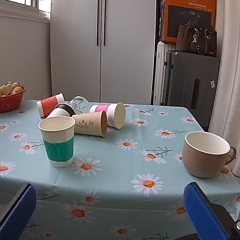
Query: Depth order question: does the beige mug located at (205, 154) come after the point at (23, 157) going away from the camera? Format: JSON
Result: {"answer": false}
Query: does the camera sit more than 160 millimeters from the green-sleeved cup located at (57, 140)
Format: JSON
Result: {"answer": true}
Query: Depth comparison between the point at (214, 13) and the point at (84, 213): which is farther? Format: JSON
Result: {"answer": "point at (214, 13)"}
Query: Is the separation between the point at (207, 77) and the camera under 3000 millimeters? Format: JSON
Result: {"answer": true}
